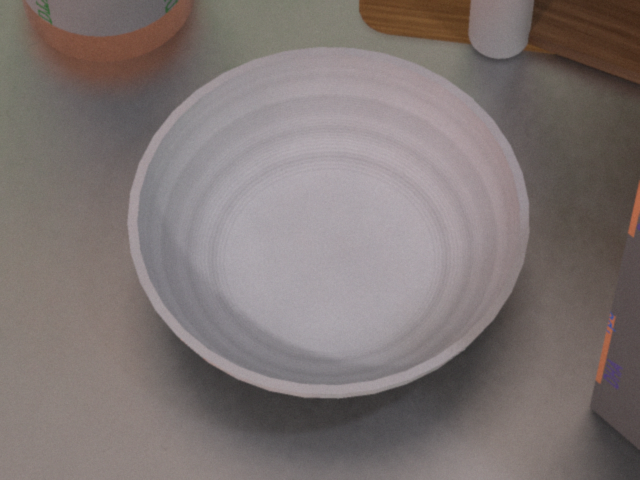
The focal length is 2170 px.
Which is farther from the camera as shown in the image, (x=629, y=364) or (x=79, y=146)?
(x=79, y=146)

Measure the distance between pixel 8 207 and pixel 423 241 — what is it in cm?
13.6

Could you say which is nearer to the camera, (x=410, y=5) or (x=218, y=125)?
(x=218, y=125)

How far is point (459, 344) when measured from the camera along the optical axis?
64.1 cm

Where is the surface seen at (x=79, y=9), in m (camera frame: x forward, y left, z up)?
(0.708, 0.079, 0.075)

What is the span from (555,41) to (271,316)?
139mm

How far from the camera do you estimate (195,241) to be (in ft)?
2.25

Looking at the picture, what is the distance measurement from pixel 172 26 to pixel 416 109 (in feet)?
0.31

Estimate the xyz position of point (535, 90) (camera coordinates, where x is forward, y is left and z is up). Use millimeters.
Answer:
(725, -72, 50)

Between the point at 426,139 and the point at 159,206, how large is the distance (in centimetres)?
8.9

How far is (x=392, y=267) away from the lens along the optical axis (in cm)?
68.8

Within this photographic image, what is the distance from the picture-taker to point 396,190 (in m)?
0.70

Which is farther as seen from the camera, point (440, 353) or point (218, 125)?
point (218, 125)

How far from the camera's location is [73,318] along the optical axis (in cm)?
68.5

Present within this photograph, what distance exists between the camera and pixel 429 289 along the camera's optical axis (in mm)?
684

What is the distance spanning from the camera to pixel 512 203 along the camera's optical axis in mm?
670

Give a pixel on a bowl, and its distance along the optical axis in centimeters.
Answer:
(328,221), 69.7 centimeters

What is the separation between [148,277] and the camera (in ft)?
2.15
